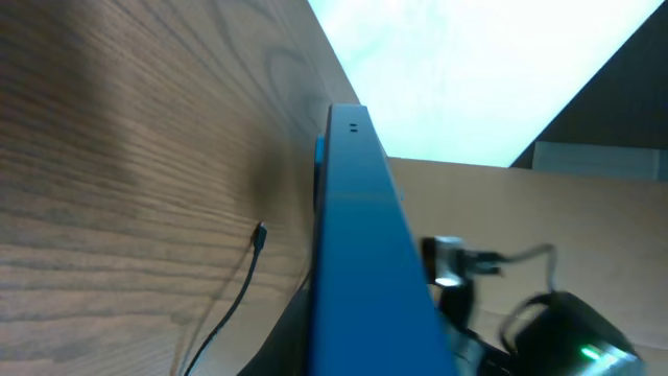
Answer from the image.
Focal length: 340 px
Question: What depth would a depth sensor at the camera report for the surface at (x=569, y=95)?
Answer: 52.7 cm

Question: please estimate depth for the surface at (x=281, y=76)
Answer: 36.1 cm

Question: Between the surface at (x=281, y=76) and the surface at (x=569, y=95), what's the distance?
Answer: 45.6 cm

